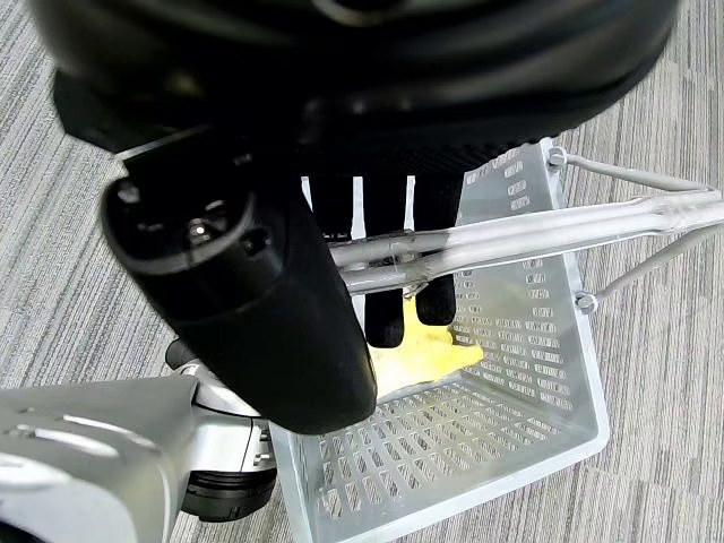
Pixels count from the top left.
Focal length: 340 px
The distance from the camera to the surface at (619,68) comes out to 4.9 cm.
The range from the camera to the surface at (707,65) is 90.8 cm.
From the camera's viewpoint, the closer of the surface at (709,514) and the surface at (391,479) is the surface at (391,479).
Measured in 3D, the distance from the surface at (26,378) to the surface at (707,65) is 171.1 cm.
